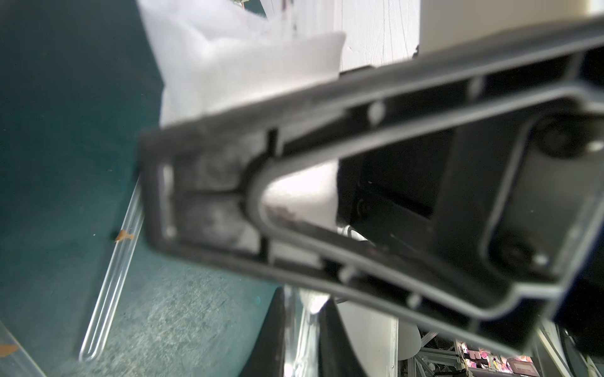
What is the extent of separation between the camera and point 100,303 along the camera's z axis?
0.571ft

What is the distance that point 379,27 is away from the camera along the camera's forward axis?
0.482 m

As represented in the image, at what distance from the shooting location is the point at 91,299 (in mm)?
171

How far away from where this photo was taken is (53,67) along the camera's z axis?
0.185m

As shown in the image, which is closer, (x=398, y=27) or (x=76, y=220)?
(x=76, y=220)

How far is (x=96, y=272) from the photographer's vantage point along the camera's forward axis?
176 mm

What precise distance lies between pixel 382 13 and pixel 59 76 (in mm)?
555

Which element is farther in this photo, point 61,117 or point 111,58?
point 111,58

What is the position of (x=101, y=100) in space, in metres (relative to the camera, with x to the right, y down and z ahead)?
(-0.194, -0.075, 0.207)

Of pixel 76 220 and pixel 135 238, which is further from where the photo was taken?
pixel 135 238

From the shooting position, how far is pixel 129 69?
0.771 feet

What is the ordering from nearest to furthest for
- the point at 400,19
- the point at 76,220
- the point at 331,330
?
the point at 331,330, the point at 76,220, the point at 400,19

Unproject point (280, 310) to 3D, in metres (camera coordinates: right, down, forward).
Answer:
(-0.007, 0.045, 0.079)

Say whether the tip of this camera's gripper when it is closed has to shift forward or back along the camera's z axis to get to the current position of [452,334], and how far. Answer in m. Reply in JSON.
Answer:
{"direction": "back", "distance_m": 0.036}

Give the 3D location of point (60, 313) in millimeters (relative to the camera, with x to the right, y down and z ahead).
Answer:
(-176, 91, 156)

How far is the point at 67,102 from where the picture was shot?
7.35 inches

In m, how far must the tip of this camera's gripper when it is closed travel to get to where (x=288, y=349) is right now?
0.017

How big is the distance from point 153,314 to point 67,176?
136 mm

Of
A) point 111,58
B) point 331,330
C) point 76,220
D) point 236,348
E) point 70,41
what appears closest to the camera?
point 331,330

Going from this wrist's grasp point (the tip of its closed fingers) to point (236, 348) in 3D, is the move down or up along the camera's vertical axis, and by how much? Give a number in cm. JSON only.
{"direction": "down", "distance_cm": 14.2}

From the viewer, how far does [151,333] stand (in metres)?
0.196

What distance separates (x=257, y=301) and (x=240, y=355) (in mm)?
59

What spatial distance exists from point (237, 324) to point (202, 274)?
0.262 ft

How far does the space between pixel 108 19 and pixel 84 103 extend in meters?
0.102

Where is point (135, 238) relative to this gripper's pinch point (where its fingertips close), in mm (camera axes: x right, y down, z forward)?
(-156, 0, 107)

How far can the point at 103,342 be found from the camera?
170mm

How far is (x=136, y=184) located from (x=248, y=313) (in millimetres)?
203
